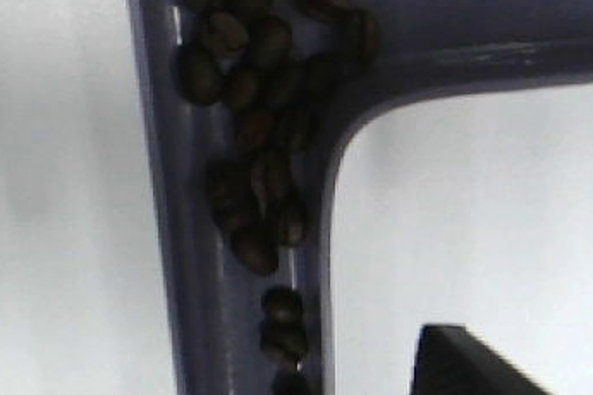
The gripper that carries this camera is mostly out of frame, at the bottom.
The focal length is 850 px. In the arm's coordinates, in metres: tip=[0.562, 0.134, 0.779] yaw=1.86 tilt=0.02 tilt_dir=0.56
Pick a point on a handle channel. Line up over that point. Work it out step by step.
Handle channel: pixel (231, 356)
Spot straight below the gripper: (187, 226)
Gap right in the image ≈ 0.009 m
Gap up in the image ≈ -0.028 m
Image right, in the arm's axes = (cos(yaw), sin(yaw)) = (cos(1.86), sin(1.86)) = (-0.285, 0.958)
Image up, in the arm's axes = (-sin(yaw), cos(yaw)) = (-0.958, -0.285)
Move = gap right × image right + gap up × image up = 0.009 × (-0.285, 0.958) + (-0.028) × (-0.958, -0.285) = (0.024, 0.017) m
New position = tip + move = (0.562, 0.134) + (0.024, 0.017) = (0.586, 0.151) m
Length of the move = √(0.024² + 0.017²) = 0.029 m
Lined up before moving (within 0.02 m)? 0.029 ≥ 0.02, so no
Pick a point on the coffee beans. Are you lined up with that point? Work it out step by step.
Coffee beans: pixel (248, 12)
Spot straight below the gripper: (187, 226)
Gap right in the image ≈ 0.010 m
Gap up in the image ≈ 0.043 m
Image right, in the arm's axes = (cos(yaw), sin(yaw)) = (cos(1.86), sin(1.86)) = (-0.285, 0.958)
Image up, in the arm's axes = (-sin(yaw), cos(yaw)) = (-0.958, -0.285)
Move = gap right × image right + gap up × image up = 0.010 × (-0.285, 0.958) + 0.043 × (-0.958, -0.285) = (-0.044, -0.003) m
New position = tip + move = (0.562, 0.134) + (-0.044, -0.003) = (0.518, 0.131) m
Length of the move = √((-0.044)² + (-0.003)²) = 0.044 m
Lined up (within 0.02 m)? 0.044 ≥ 0.02, so no
